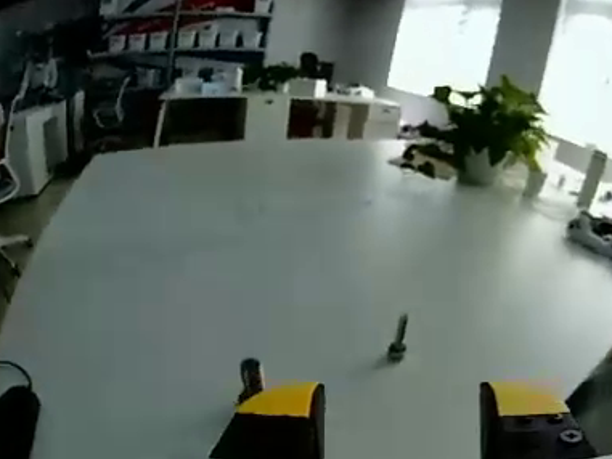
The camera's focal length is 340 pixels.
Prompt: Point (x=273, y=318): more than 7 in from the lens or not?
Options: Yes | No
Response: Yes

Prompt: What's the depth to point (x=601, y=5)?
Options: 56.2 in | 105.2 in
Response: 56.2 in

Prompt: Check: point (x=230, y=85) nearer than 80 in to camera?
Options: No | Yes
Response: No

Prompt: what is distance between point (x=230, y=85) and point (x=603, y=82)
Options: 279.8 in | 131.6 in | 1266.2 in | 595.3 in
Response: 131.6 in

Prompt: Could you estimate how far point (x=458, y=227) is from the camera?
Options: 26.3 in | 57.4 in | 125.1 in
Response: 26.3 in

